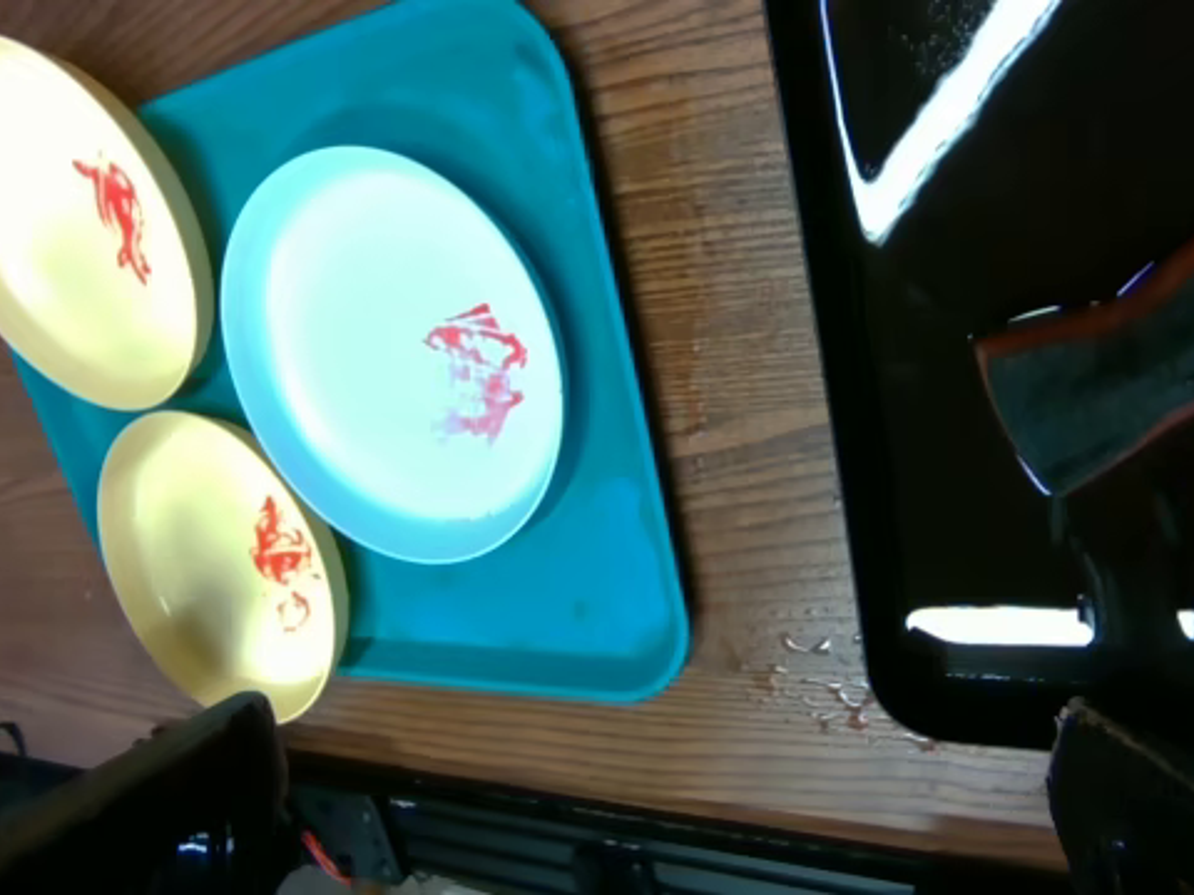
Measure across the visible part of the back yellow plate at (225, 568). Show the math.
Physical span ≈ 18.2 cm
Edges: (116, 446), (319, 687)
Span in the image = √((319 - 116)² + (687 - 446)²) = 315 px
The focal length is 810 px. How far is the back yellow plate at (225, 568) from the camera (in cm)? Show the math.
Depth = focal length × physical span / span in the image = 810 × 18.2 / 315 = 46.8 cm
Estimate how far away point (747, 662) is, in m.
0.353
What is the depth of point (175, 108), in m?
0.370
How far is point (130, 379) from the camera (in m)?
0.443
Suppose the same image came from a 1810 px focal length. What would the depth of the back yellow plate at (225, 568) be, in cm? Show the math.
Depth = focal length × physical span / span in the image = 1810 × 18.2 / 315 = 104.6 cm
